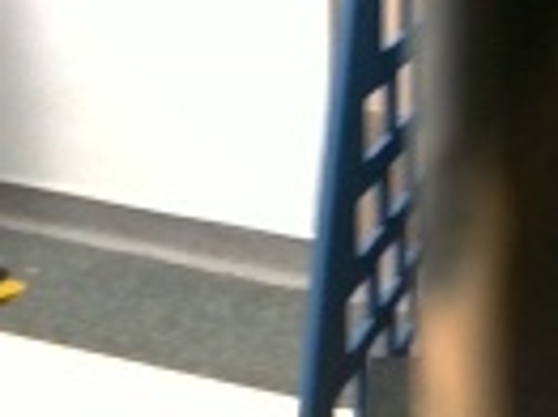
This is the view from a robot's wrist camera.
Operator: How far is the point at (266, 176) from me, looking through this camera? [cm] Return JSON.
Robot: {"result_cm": 162.6}
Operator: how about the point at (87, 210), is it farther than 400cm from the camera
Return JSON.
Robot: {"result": false}
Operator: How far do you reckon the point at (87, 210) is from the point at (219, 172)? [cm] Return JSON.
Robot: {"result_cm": 29.9}
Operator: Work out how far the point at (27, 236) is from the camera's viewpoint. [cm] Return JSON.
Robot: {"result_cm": 188.2}
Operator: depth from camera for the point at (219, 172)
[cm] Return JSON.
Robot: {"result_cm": 166.3}
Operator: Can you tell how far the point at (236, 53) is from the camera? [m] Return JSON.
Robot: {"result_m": 1.545}
